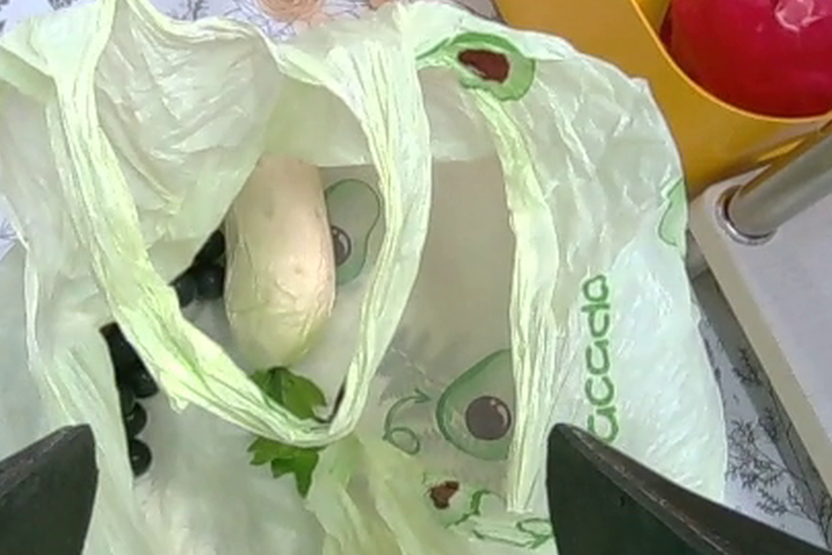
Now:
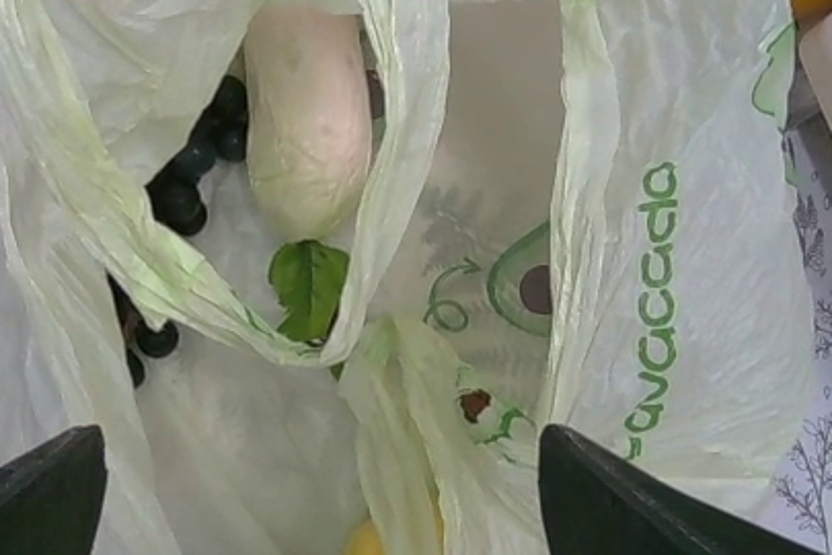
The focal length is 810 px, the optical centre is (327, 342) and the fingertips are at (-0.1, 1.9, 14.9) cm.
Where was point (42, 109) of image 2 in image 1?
[106, 210]
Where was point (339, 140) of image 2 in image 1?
[309, 279]
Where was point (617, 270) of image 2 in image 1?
[567, 358]
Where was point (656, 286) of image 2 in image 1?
[598, 373]
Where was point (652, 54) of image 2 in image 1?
[578, 199]
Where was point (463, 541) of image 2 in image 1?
out of view
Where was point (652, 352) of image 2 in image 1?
[598, 427]
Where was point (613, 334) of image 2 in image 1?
[566, 411]
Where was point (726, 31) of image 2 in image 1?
[634, 183]
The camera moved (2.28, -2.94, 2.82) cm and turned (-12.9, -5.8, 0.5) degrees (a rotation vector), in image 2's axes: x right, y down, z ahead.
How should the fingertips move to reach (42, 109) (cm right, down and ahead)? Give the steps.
Match in image 1: (106, 210)
Lens distortion: small
With the camera's turn undone = (106, 210) rotated by (12.9, 5.8, -0.5) degrees = (179, 19)
Shift in x = 179 - 42 = 137 px
Pixels from centre = 179 - 327 = -148 px
Depth = (focal length × move right - pixels from centre × move ahead) / shift = (810 × 2.28 - (-148) × 2.82) / 137 = (1846.8 - (-417.36)) / 137 = 2264.16 / 137 = 16.5 cm
Right of the camera = (x - centre x) × depth / focal length = (42 - 327) × 16.5 / 810 = -5.8 cm
Down from the camera = (y - centre y) × depth / focal length = (109 - 342) × 16.5 / 810 = -4.7 cm
From the fingertips = (right, down, depth) - fingertips = (-5.8, -4.7, 16.5) - (-0.1, 1.9, 14.9) = (-5.7, -6.6, 1.6) cm
Between the fingers? no
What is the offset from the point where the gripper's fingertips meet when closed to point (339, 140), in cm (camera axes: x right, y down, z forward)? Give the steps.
Match in image 1: (309, 279)
Lens distortion: small
With the camera's turn undone = (309, 279) rotated by (12.9, 5.8, -0.5) degrees = (391, 88)
Shift in x = 391 - 339 = 52 px
Pixels from centre = 391 - 327 = 64 px
Depth = (focal length × move right - pixels from centre × move ahead) / shift = (810 × 2.28 - 64 × 2.82) / 52 = (1846.8 - 180.48) / 52 = 1666.32 / 52 = 32.0 cm
Right of the camera = (x - centre x) × depth / focal length = (339 - 327) × 32.0 / 810 = 0.5 cm
Down from the camera = (y - centre y) × depth / focal length = (140 - 342) × 32.0 / 810 = -8.0 cm
From the fingertips = (right, down, depth) - fingertips = (0.5, -8.0, 32.0) - (-0.1, 1.9, 14.9) = (0.6, -9.9, 17.1) cm
Between the fingers? no
